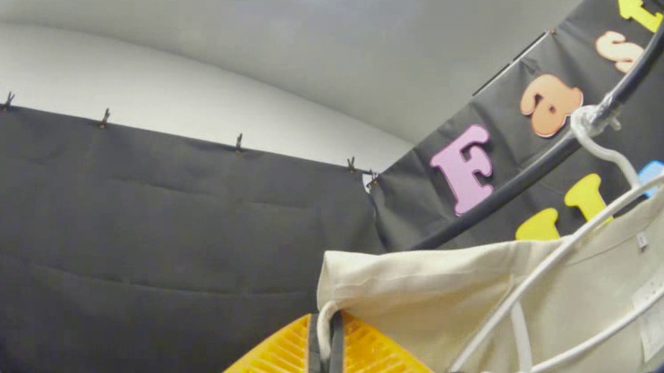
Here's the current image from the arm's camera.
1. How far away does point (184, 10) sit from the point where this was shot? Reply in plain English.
About 1.34 m from the camera.
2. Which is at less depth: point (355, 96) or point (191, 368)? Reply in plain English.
Point (191, 368) is closer.
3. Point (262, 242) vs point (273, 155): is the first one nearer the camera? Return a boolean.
true
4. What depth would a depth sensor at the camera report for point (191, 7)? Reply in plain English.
It's about 1.34 m away.
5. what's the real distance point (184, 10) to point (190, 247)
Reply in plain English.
Straight line: 1.69 m.
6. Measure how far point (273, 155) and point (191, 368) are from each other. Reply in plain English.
It comes to 1.04 m.
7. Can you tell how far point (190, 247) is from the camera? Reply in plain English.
That's 0.80 m.
